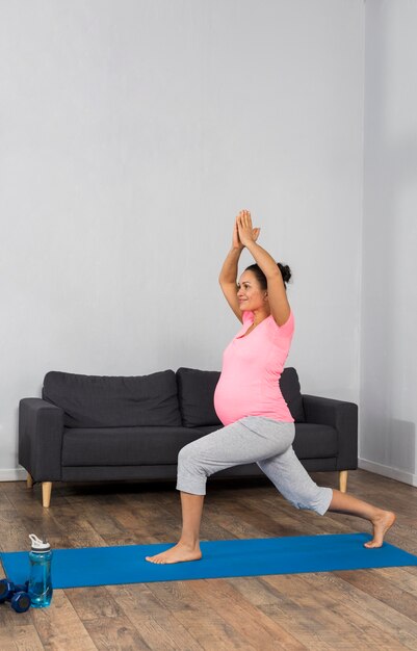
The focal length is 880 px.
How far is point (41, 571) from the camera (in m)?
3.041
